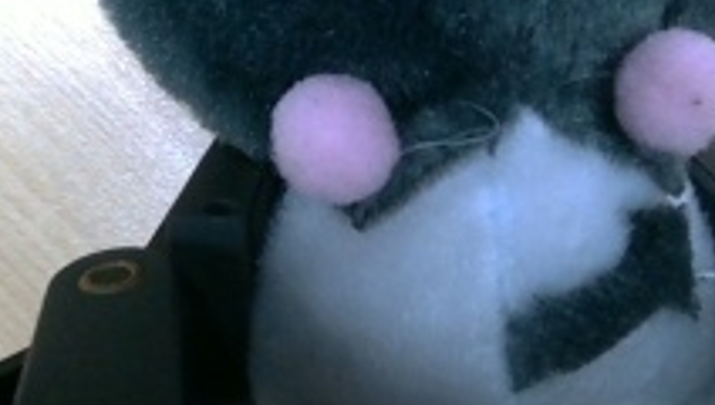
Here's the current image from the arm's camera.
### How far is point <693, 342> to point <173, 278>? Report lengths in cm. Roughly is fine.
5 centimeters

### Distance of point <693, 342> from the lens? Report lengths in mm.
72 millimeters

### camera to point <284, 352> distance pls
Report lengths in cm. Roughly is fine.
8 centimeters

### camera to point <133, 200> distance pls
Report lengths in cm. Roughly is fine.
13 centimeters

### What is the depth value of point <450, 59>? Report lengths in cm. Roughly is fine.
7 centimeters

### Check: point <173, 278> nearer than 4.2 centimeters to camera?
no

